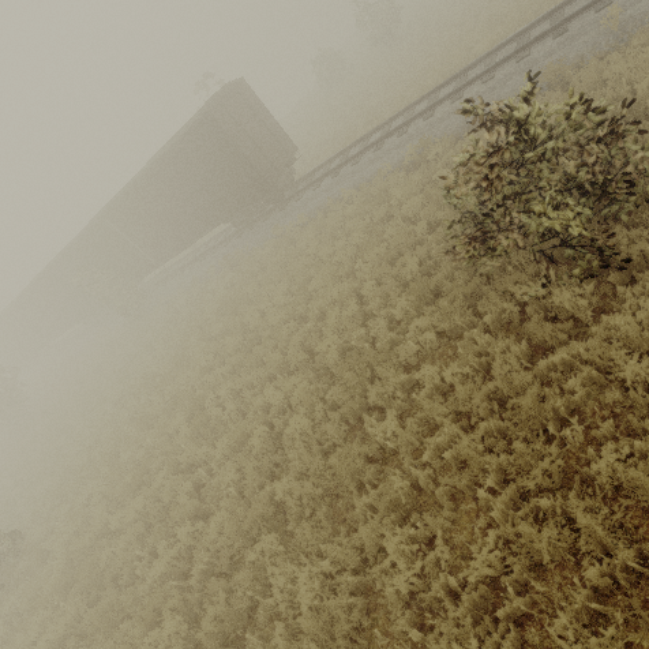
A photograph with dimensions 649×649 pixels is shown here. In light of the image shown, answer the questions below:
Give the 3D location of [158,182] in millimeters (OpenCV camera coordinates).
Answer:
(-7356, -6318, 19414)

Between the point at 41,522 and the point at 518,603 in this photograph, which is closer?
the point at 518,603

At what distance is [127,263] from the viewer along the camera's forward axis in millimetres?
24251

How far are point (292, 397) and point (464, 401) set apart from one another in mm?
3886

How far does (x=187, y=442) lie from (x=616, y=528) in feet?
32.1

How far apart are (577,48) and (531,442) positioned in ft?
36.5

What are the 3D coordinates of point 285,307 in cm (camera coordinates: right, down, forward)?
(-118, -51, 1321)

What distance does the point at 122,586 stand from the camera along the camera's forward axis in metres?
9.44

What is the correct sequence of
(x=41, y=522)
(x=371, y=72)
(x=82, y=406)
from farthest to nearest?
(x=371, y=72), (x=82, y=406), (x=41, y=522)

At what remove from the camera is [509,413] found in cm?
598

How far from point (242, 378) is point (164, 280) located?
17132mm

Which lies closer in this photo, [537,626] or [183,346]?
[537,626]

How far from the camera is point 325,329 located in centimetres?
1061

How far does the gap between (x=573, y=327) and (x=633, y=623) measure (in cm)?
380

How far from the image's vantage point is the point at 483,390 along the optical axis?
19.9ft

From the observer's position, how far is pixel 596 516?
4379 millimetres

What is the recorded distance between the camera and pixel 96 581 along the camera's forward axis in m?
9.67

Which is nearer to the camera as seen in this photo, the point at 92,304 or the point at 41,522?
the point at 41,522

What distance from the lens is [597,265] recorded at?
6856 millimetres

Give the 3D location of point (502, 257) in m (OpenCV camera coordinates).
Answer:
(3.17, -1.20, 7.83)

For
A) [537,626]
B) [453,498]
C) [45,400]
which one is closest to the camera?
[537,626]

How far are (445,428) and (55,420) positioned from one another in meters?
21.7

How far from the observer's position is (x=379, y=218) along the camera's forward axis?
12960 mm
